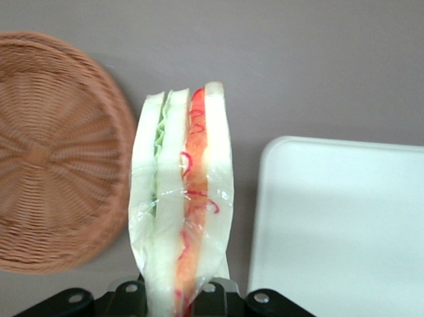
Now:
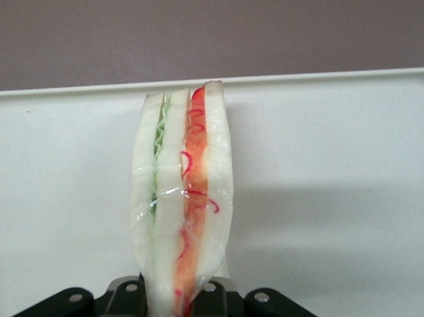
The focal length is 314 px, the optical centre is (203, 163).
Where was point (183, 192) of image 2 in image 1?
moved
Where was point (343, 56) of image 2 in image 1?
out of view
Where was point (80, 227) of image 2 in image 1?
[321, 219]
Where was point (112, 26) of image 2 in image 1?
[364, 102]
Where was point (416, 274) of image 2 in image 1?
out of view
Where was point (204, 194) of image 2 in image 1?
moved
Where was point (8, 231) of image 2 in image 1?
[276, 215]
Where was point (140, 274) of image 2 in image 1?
on the gripper
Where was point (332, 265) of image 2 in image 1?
out of view
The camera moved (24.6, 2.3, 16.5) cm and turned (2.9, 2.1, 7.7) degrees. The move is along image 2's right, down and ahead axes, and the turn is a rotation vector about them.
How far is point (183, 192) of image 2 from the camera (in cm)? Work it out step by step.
In image 1: it moved, so can't triangulate
Estimated depth ≈ 13.6 cm
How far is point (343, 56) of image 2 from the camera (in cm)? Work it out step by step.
In image 1: out of view, so can't triangulate
Estimated depth ≈ 23.3 cm
